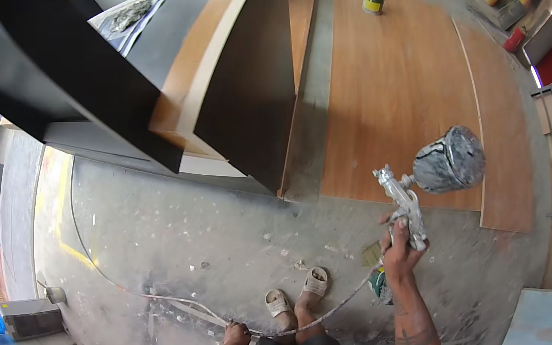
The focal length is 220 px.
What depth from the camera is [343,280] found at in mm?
1036

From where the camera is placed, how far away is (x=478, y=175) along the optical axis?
0.184 m

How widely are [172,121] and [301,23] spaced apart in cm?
143.8

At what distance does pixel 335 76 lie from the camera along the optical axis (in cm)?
123.8

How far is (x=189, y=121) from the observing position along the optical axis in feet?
0.835

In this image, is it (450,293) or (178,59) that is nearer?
(178,59)

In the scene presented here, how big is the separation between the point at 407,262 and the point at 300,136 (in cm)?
98.9

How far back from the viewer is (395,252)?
0.283 metres

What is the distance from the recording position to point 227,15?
0.285 meters

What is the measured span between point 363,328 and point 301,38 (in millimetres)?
1819

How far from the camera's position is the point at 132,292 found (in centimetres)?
111.0

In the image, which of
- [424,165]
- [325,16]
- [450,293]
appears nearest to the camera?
[424,165]

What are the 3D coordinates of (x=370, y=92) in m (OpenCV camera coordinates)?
(0.553, -0.472, 1.175)

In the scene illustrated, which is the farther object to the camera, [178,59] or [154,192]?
[154,192]

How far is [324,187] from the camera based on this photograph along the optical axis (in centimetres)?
114.0

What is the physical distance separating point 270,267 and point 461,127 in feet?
3.530

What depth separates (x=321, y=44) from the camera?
4.217 ft

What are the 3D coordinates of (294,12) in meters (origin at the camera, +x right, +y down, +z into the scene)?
(0.115, -1.149, 1.301)

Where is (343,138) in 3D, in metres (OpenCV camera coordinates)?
(0.361, -0.182, 1.153)

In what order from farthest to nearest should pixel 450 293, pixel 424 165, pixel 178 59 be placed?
1. pixel 450 293
2. pixel 178 59
3. pixel 424 165

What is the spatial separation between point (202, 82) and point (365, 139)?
41.07 inches

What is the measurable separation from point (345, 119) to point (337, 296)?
957mm

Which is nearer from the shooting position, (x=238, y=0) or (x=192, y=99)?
(x=192, y=99)
